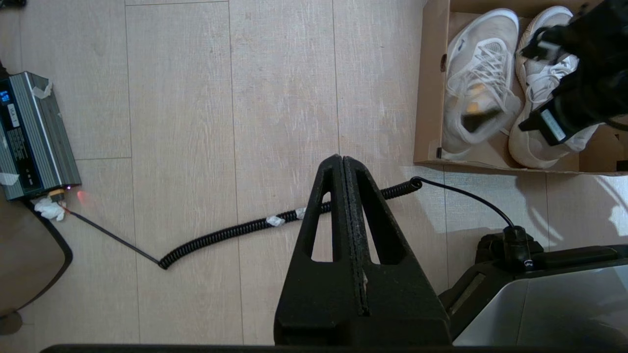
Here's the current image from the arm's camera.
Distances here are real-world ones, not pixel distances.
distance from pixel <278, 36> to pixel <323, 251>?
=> ~17.3 inches
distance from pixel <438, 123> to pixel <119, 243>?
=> ~25.3 inches
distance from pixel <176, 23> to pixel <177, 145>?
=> ~9.6 inches
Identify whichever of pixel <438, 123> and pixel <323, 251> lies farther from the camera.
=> pixel <323, 251>
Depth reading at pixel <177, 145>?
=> ~25.0 inches
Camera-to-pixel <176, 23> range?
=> ~25.1 inches
